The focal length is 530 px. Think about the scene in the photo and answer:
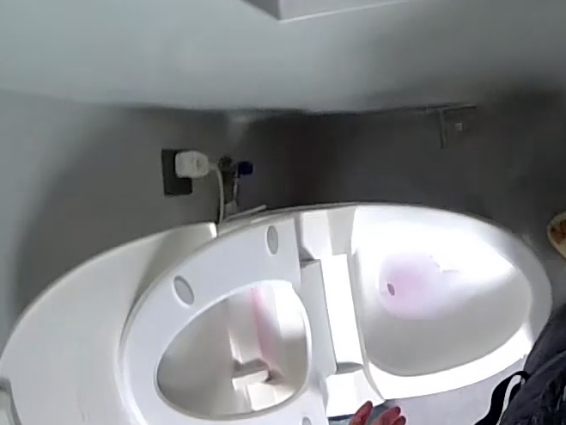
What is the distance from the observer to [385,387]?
1029 mm

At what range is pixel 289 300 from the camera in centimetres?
98.5

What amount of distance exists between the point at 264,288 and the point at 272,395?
0.206m

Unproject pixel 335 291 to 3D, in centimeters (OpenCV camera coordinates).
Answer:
(9.4, 14.9, 100.6)

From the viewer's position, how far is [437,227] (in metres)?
1.139

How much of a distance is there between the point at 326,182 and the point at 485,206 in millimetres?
422

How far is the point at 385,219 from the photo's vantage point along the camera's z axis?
3.790 feet

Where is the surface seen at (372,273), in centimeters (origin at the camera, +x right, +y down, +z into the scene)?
(19.8, 13.6, 118.1)

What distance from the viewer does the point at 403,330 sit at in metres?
1.133

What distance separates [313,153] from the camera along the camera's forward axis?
53.83 inches

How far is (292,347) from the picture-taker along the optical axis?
100.1 centimetres

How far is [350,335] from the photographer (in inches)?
40.01

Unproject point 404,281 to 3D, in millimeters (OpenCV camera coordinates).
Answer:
(268, 155, 1170)

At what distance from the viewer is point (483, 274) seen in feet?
3.691
